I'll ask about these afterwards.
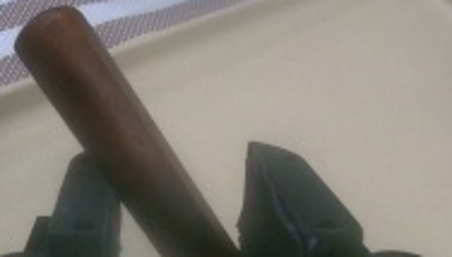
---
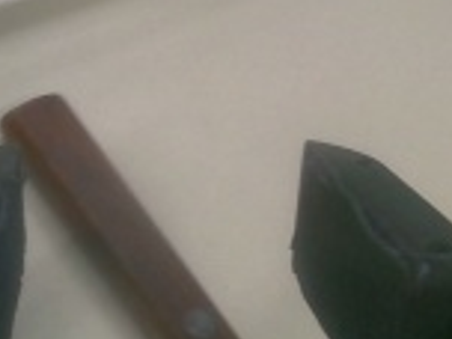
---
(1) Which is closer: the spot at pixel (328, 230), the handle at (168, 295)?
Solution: spot at pixel (328, 230)
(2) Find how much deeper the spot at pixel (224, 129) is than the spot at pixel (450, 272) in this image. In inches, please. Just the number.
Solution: 4.0
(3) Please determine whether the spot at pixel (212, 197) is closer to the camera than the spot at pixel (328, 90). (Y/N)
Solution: Y
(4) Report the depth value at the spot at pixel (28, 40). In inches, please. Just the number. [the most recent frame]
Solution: 6.4
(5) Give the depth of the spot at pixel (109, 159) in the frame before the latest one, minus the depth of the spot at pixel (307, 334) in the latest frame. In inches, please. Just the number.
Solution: -2.7
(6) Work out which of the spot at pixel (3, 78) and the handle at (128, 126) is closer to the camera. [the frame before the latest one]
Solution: handle at (128, 126)
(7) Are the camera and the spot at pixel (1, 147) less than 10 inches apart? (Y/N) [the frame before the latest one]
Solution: Y
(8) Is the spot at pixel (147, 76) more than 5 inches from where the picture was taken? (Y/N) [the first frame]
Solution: Y
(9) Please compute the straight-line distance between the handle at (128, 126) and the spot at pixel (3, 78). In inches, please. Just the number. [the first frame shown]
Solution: 4.2
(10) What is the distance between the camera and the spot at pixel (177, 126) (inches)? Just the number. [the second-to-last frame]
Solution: 7.5
